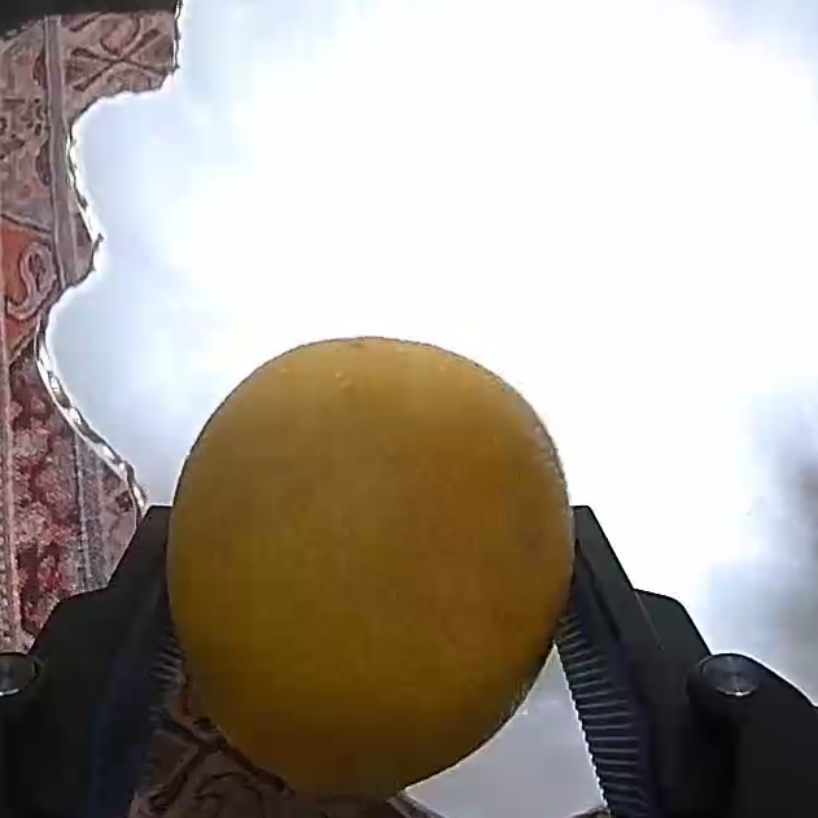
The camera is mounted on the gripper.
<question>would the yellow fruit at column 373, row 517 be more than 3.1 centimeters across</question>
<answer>yes</answer>
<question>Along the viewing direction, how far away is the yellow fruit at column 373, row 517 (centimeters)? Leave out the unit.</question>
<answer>8.3</answer>
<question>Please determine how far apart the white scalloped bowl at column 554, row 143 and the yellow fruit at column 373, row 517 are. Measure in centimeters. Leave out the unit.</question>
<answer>20.5</answer>
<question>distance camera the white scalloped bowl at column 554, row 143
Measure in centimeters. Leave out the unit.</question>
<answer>26.1</answer>
